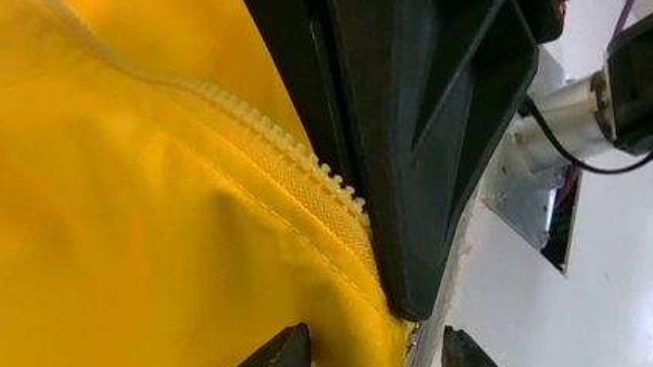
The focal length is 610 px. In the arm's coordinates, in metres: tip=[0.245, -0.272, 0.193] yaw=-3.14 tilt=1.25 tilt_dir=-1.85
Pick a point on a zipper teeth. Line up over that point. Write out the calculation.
Zipper teeth: at (328, 178)
Going straight down, the gripper lands at: (374, 340)
Error right in the image ≈ -0.025 m
Error up in the image ≈ 0.031 m
Image right, in the arm's axes = (cos(yaw), sin(yaw)) = (cos(-3.14), sin(-3.14)) = (-1.000, -0.002)
Image up, in the arm's axes = (-sin(yaw), cos(yaw)) = (0.002, -1.000)
Move = error right * image right + error up * image up = -0.025 * (-1.000, -0.002) + 0.031 * (0.002, -1.000) = (0.025, -0.031) m
Goal = tip + move = (0.245, -0.272) + (0.025, -0.031) = (0.270, -0.303) m
Length of the move = sqrt(0.025^2 + (-0.031)^2) = 0.040 m
Lined up already (within 0.02 m)? 0.040 >= 0.02, so no
